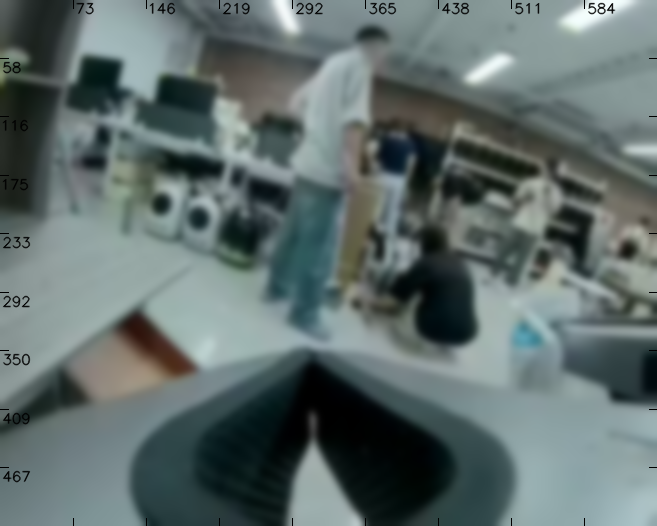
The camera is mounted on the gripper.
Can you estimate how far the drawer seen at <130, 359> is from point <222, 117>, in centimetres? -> 255 centimeters
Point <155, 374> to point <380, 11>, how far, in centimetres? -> 438 centimeters
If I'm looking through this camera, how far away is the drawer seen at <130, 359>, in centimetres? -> 49 centimeters
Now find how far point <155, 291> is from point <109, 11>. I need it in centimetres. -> 453 centimeters
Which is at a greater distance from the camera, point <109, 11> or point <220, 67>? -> point <220, 67>
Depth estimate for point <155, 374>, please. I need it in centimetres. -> 52 centimeters
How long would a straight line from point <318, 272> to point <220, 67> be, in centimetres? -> 474 centimeters
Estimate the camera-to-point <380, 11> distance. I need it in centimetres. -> 317 centimeters
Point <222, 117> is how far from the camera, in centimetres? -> 249 centimeters
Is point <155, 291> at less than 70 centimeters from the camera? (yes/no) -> yes
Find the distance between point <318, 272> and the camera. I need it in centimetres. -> 171 centimeters
